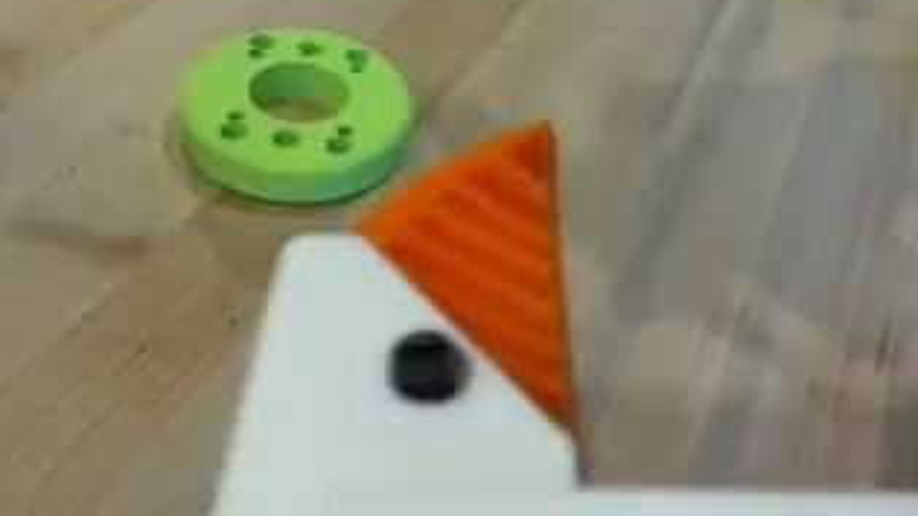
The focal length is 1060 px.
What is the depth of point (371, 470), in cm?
9.6
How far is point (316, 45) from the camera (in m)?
0.43
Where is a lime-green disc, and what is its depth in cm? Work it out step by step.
Position in the image: (292, 94)
Endpoints: (179, 116), (412, 116)
Size in the image = 412 - 179 = 233 px
True size ≈ 8.5 cm
Distance = focal length × true size / size in the image = 1060 × 8.5 / 233 = 38.7 cm
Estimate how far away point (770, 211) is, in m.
0.44
